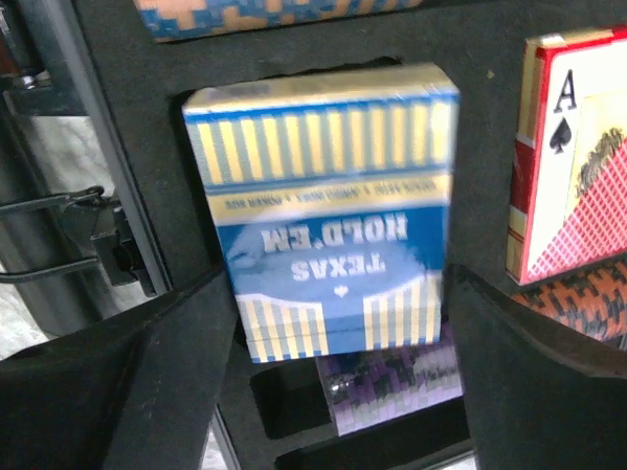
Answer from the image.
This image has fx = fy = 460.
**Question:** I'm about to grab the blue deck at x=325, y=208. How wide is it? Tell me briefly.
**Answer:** 6.3 cm, roughly.

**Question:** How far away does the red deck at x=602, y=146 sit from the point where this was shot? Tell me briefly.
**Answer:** 15.8 cm, roughly.

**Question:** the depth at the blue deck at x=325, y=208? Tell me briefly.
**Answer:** Estimated at 12.0 cm.

